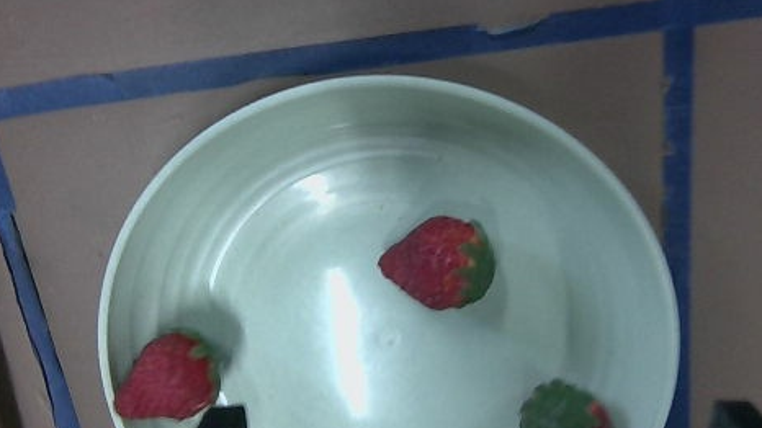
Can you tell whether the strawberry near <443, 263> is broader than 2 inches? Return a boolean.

false

